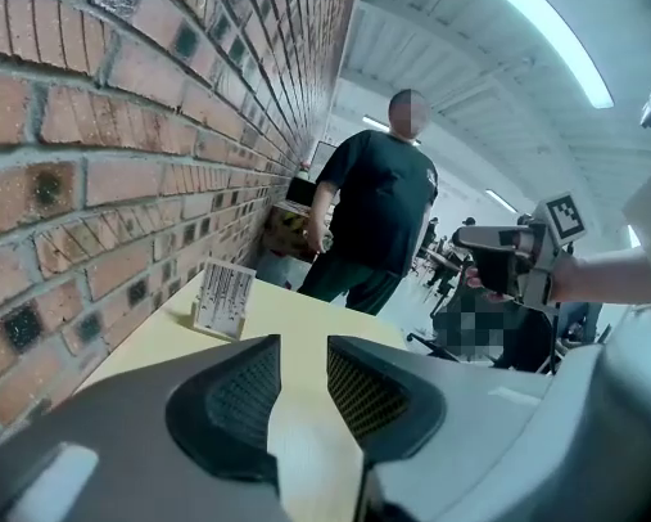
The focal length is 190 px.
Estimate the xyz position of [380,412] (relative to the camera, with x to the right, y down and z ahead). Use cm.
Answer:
(2.6, 6.8, 7.7)

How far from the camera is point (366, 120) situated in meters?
3.122

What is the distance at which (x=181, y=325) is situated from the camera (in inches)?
11.83

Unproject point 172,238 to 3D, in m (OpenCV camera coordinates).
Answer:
(-0.275, -0.037, 0.286)

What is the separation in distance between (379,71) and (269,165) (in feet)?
9.247

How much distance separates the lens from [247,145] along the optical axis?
451 millimetres

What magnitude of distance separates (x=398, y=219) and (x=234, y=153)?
631 mm

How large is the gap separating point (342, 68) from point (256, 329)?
3530mm

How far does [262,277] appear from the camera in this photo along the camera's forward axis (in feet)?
4.816

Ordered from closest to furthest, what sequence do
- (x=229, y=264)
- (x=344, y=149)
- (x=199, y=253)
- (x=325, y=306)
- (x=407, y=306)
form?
1. (x=229, y=264)
2. (x=199, y=253)
3. (x=325, y=306)
4. (x=344, y=149)
5. (x=407, y=306)

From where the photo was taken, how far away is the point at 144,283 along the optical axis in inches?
9.41

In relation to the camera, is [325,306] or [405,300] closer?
[325,306]

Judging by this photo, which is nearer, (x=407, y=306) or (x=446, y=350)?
(x=446, y=350)

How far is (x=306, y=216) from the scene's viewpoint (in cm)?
127.0

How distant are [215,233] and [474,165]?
4.913 metres

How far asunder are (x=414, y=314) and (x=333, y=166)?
2.447m

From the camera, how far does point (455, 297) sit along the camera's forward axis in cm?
146.3

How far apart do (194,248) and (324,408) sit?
0.422 m

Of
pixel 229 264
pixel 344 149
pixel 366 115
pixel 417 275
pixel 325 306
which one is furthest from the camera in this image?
pixel 417 275

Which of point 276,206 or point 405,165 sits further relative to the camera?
point 276,206

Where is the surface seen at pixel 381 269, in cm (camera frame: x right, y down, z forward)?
(24.6, 3.7, 84.0)

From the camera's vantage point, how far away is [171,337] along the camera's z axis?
27.0 centimetres

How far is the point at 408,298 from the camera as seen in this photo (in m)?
2.982
